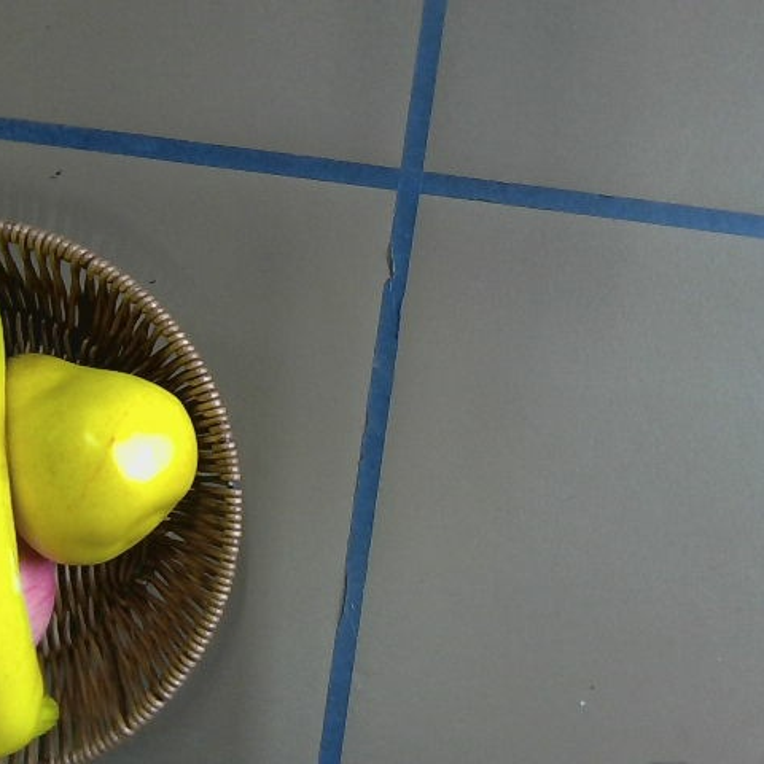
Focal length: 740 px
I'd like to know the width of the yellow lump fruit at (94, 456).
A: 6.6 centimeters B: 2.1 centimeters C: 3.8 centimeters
A
